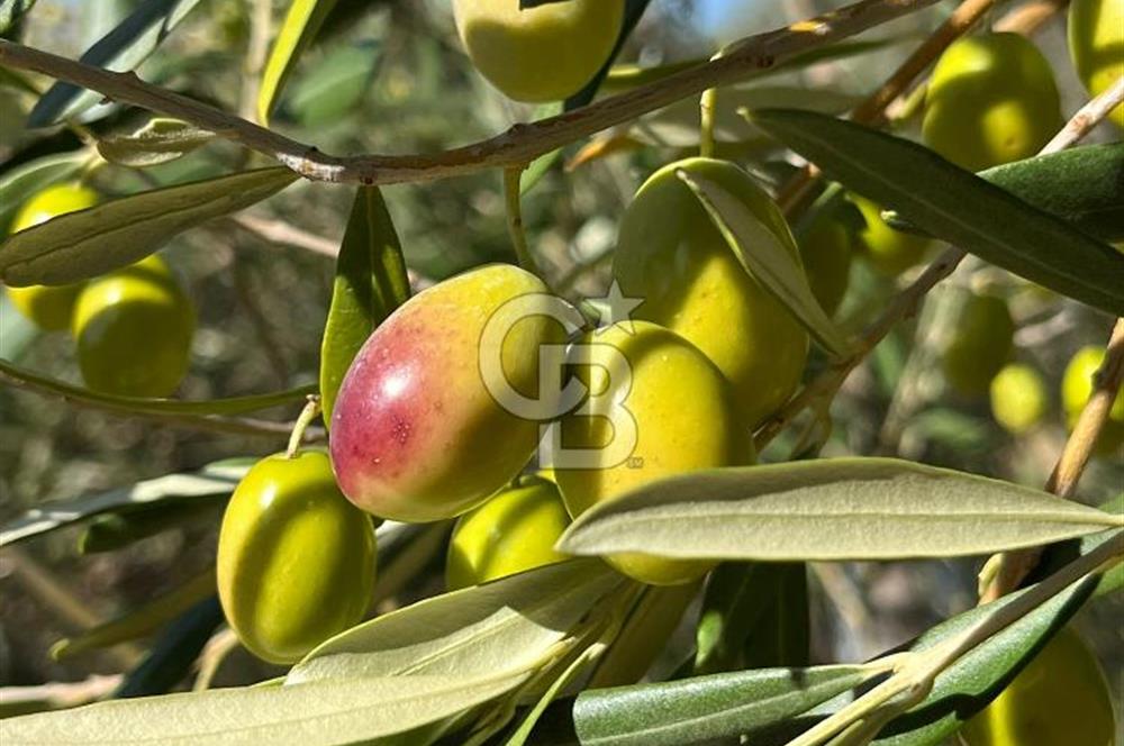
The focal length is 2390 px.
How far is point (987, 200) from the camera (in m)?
0.200
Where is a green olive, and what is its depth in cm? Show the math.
Pixel: (712, 284)
Endpoints: (651, 179), (779, 406)
Size in pixels = sqrt((779 - 651)^2 + (406 - 179)^2) = 261 px
Real size ≈ 2.2 cm
Distance = focal length * real size / size in pixels = 2390 * 2.2 / 261 = 20.1 cm
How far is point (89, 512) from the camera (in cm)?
27.6
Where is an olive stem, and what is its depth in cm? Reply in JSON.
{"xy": [517, 219], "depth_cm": 21.1}
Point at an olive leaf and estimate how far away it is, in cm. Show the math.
Pixel: (468, 630)
Endpoints: (286, 681), (623, 580)
Size in pixels = sqrt((623 - 286)^2 + (681 - 580)^2) = 352 px
Real size ≈ 3.0 cm
Distance = focal length * real size / size in pixels = 2390 * 3.0 / 352 = 20.4 cm
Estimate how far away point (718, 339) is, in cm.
20.3
